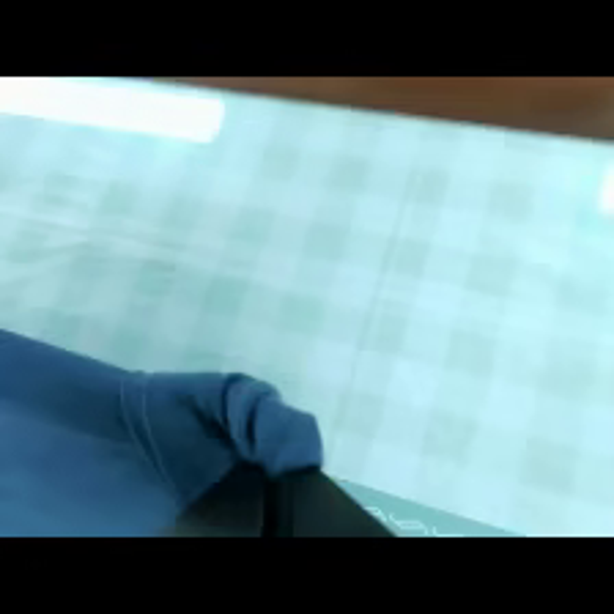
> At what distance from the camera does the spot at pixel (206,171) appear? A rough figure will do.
68 centimetres
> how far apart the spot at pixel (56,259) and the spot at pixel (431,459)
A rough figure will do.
43 centimetres
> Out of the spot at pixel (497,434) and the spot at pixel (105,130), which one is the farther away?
the spot at pixel (105,130)
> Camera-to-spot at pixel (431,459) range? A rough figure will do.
53 centimetres
